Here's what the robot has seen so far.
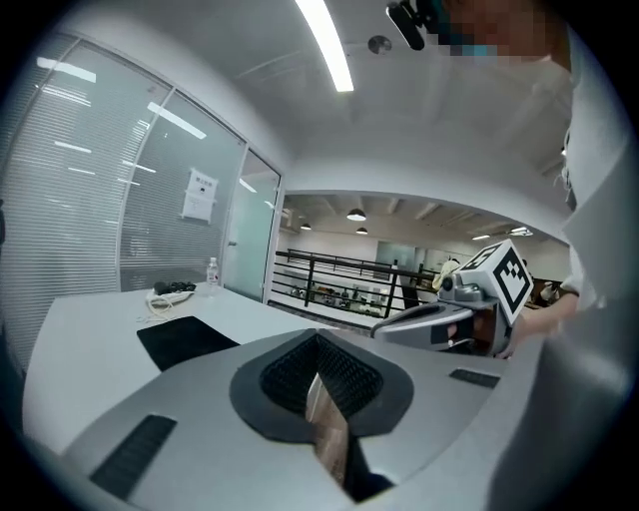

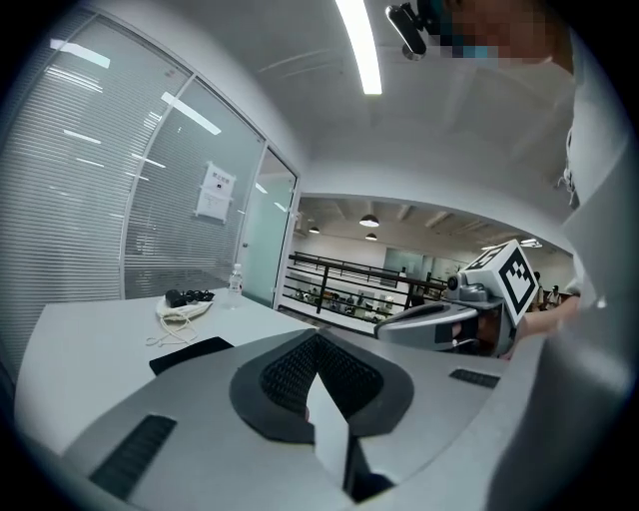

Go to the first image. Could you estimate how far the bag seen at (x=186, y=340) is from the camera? around 0.35 m
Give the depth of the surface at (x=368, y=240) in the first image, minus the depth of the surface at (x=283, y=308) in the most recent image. 2.31 m
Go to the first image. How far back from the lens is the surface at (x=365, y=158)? around 2.12 m
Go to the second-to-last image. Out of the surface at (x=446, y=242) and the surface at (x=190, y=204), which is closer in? the surface at (x=190, y=204)
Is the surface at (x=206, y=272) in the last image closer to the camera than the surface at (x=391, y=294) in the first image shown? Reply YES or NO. YES
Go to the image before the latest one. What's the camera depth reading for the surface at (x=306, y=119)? around 2.24 m
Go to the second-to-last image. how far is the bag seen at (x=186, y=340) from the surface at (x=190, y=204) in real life around 1.33 m
